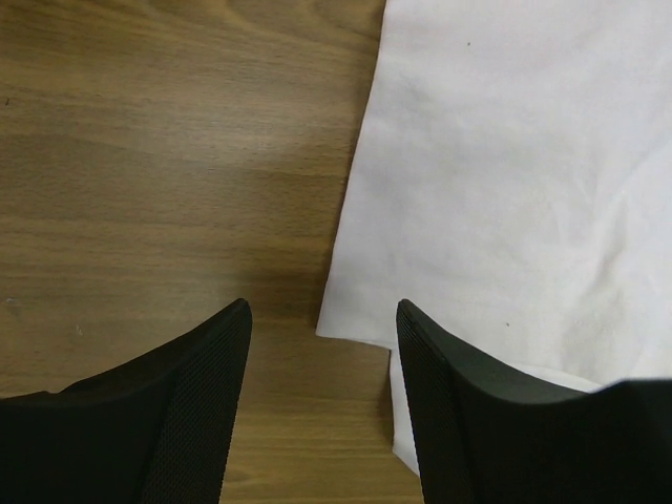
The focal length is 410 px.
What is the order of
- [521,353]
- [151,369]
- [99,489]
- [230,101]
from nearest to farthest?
[99,489] < [151,369] < [230,101] < [521,353]

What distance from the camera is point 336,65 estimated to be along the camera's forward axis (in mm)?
166

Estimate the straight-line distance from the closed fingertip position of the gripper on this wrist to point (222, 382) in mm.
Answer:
48

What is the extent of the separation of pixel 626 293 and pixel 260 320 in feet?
0.576

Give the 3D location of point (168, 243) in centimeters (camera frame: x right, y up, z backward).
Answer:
(-7.2, 0.6, -17.4)

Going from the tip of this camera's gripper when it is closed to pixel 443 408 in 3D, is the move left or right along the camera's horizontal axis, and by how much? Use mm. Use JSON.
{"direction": "right", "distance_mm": 27}

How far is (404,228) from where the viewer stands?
182 mm

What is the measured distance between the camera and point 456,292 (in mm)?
190

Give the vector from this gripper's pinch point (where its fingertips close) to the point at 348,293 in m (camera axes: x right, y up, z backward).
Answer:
(0.011, 0.002, -0.037)

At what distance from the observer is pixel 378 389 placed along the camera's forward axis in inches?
7.78

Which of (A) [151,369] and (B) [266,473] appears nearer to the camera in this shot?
(A) [151,369]

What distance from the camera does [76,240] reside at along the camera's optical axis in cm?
17.0

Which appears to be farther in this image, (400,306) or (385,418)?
(385,418)

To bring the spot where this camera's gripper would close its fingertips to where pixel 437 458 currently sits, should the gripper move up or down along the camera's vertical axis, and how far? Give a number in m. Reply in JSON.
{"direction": "down", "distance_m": 0.025}

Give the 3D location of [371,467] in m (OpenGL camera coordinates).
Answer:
(0.016, -0.106, -0.206)

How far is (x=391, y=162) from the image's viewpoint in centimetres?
17.6

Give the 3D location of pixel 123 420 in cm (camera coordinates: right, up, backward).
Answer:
(-3.3, -2.5, -6.2)

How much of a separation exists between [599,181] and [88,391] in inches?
8.14

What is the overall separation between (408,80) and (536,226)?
87 mm

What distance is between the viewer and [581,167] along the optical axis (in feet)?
0.602

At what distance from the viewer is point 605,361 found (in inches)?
8.06

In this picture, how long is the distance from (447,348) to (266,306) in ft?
0.343

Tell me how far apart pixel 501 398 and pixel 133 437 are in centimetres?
5.8

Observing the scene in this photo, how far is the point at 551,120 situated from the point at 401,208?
0.249 feet

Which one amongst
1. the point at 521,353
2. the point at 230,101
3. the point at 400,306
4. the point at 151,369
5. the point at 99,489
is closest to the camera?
the point at 99,489

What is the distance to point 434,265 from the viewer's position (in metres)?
0.187

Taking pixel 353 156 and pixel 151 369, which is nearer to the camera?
pixel 151 369
